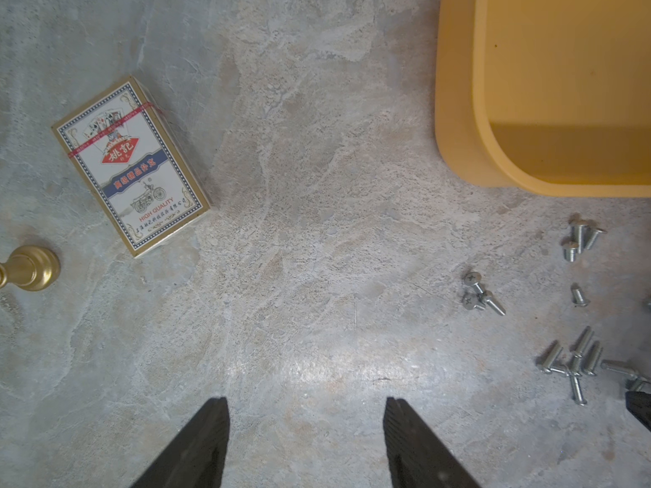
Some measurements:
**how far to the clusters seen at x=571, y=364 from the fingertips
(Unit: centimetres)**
23.7 centimetres.

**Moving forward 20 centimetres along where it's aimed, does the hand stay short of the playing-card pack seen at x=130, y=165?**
No.

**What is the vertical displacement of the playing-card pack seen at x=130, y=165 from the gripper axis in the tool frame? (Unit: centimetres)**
5.1 centimetres up.

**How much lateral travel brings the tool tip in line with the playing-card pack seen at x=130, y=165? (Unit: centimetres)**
10.9 centimetres left.

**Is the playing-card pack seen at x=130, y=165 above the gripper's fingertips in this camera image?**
Yes.

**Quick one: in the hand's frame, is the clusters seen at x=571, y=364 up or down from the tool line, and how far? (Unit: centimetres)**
8.6 centimetres down.

